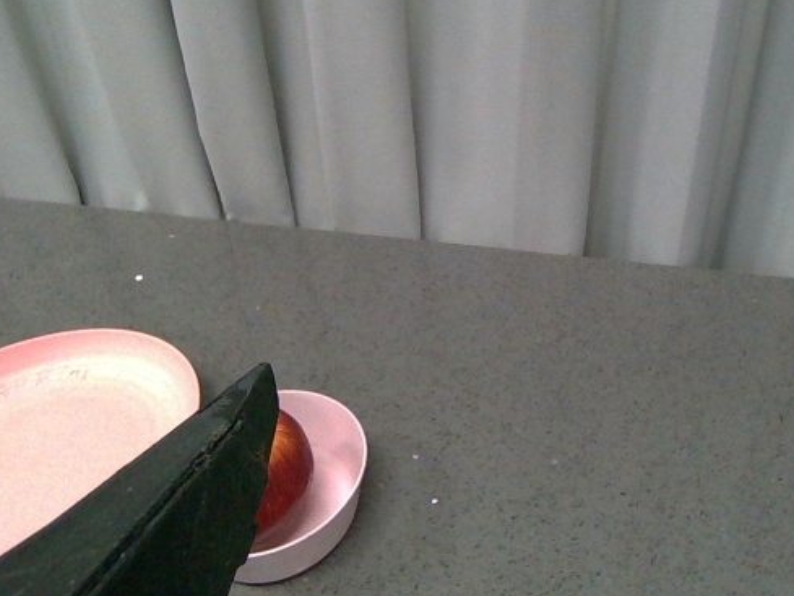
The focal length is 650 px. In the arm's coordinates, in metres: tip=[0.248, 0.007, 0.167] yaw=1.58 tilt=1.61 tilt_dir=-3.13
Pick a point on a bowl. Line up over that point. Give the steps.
Bowl: at (309, 544)
Spot straight below the gripper: below the picture
Offset right in the picture ≈ -0.110 m
Offset up in the picture ≈ 0.158 m
Picture right, in the arm's axes = (cos(yaw), sin(yaw)) = (cos(1.58), sin(1.58)) = (-0.009, 1.000)
Picture up, in the arm's axes = (-sin(yaw), cos(yaw)) = (-1.000, -0.009)
Move = offset right * picture right + offset up * picture up = -0.110 * (-0.009, 1.000) + 0.158 * (-1.000, -0.009) = (-0.157, -0.111) m
New position = tip + move = (0.248, 0.007) + (-0.157, -0.111) = (0.091, -0.104) m
Distance to move = sqrt((-0.157)^2 + (-0.111)^2) = 0.192 m
Lined up already (within 0.02 m)? 0.192 >= 0.02, so no
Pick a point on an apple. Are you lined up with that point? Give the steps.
Apple: at (291, 462)
Spot straight below the gripper: below the picture
Offset right in the picture ≈ -0.122 m
Offset up in the picture ≈ 0.187 m
Picture right, in the arm's axes = (cos(yaw), sin(yaw)) = (cos(1.58), sin(1.58)) = (-0.009, 1.000)
Picture up, in the arm's axes = (-sin(yaw), cos(yaw)) = (-1.000, -0.009)
Move = offset right * picture right + offset up * picture up = -0.122 * (-0.009, 1.000) + 0.187 * (-1.000, -0.009) = (-0.186, -0.124) m
New position = tip + move = (0.248, 0.007) + (-0.186, -0.124) = (0.062, -0.117) m
Distance to move = sqrt((-0.186)^2 + (-0.124)^2) = 0.224 m
Lined up (within 0.02 m)? 0.224 >= 0.02, so no
